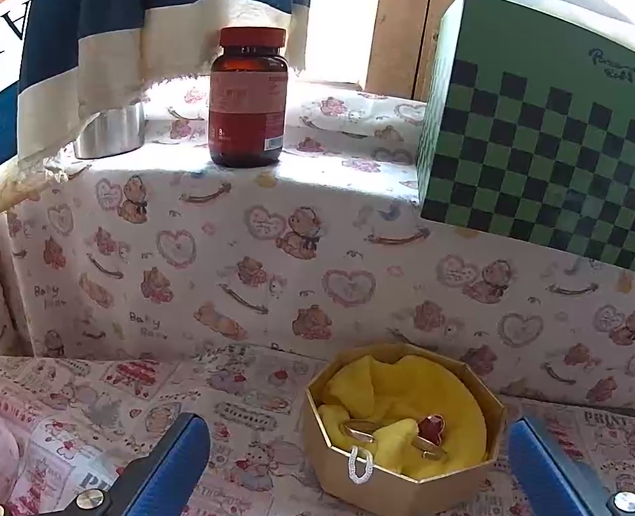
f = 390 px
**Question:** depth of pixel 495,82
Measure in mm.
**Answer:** ~172 millimeters

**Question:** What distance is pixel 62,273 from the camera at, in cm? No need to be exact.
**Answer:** ~33 centimeters

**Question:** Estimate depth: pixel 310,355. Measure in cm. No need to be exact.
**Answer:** ~30 centimeters

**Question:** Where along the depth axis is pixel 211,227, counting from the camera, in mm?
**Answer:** ~273 millimeters

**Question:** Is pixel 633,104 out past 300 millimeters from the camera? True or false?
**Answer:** false

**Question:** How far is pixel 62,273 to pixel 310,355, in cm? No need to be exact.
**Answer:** ~26 centimeters

